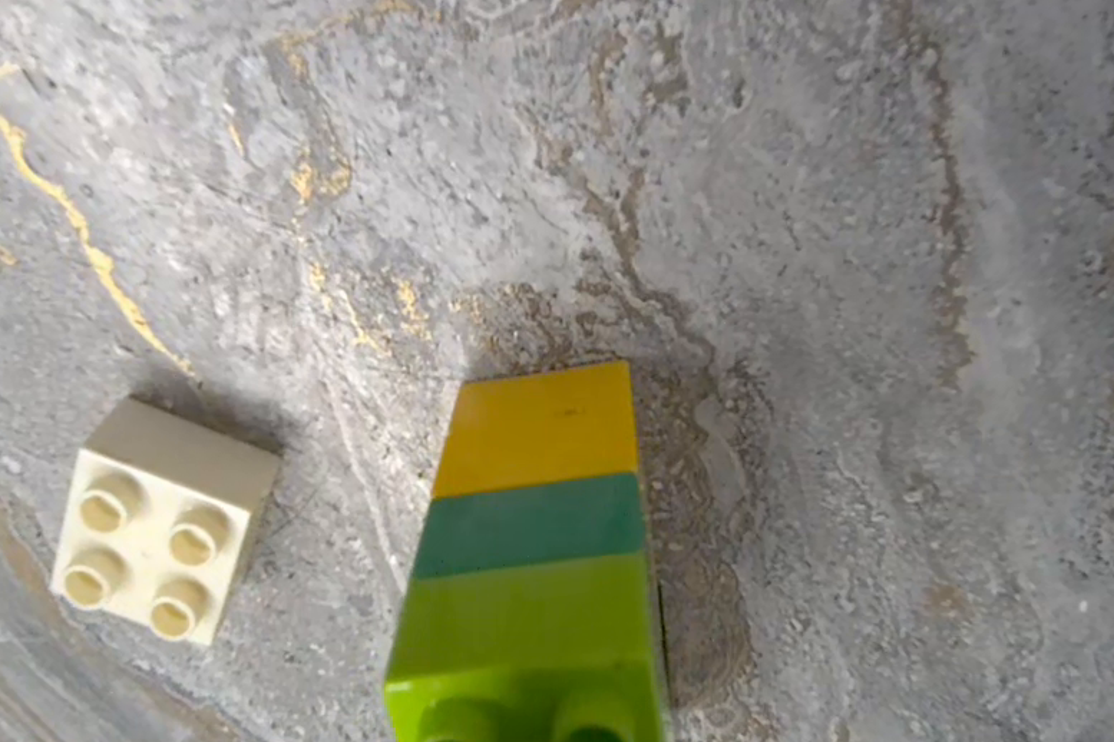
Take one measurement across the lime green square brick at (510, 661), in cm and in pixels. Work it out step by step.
True size ≈ 3.2 cm
Edges: (389, 661), (660, 661)
Apparent size = 660 − 389 = 271 px
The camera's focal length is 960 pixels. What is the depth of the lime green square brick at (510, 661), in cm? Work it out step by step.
Distance from the camera = focal length × true size ÷ apparent size = 960 × 3.2 ÷ 271 = 11.3 cm
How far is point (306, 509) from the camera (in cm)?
19.4
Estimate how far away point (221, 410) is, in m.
0.185
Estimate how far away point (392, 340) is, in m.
0.178
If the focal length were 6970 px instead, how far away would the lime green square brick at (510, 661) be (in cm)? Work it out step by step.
Distance from the camera = focal length × true size ÷ apparent size = 6970 × 3.2 ÷ 271 = 82.3 cm
